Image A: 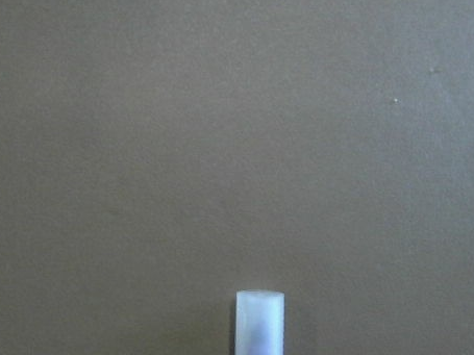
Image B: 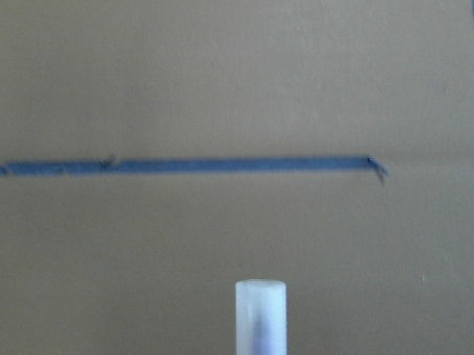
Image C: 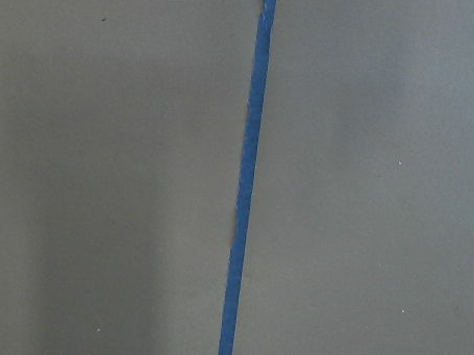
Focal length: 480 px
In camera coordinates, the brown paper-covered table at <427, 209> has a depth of 34 cm.
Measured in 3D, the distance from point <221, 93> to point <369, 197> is 12 cm.
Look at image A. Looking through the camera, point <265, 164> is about 17 cm away.
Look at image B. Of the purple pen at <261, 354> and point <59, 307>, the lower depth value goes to the purple pen at <261, 354>.
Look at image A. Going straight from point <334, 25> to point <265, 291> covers 10 cm.
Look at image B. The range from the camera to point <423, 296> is 31 cm.
